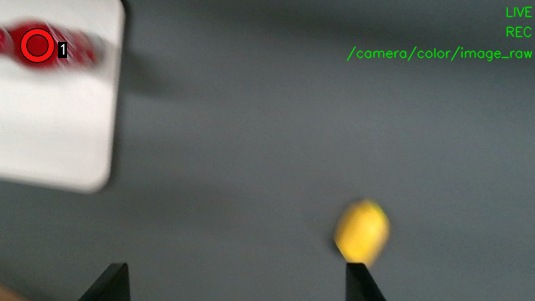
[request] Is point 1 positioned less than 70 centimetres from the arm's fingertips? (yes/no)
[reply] yes
